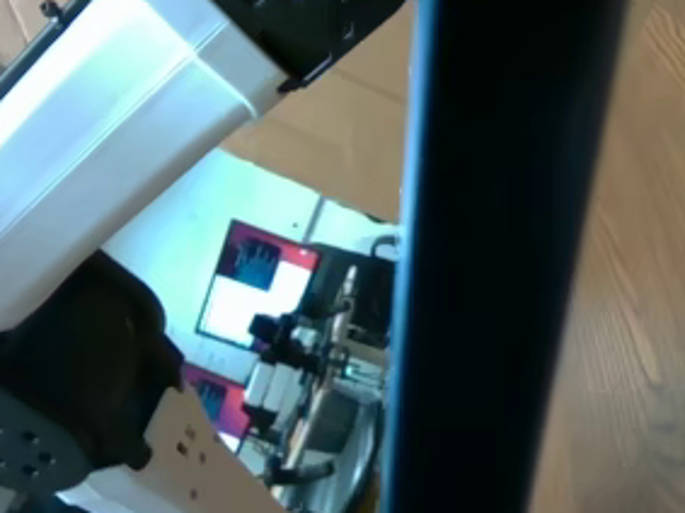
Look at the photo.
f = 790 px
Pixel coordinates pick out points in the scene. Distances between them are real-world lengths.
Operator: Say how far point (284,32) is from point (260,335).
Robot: Approximately 249.4 cm.
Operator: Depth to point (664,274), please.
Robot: Approximately 53.7 cm.
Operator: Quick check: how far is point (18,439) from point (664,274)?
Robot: Approximately 41.4 cm.
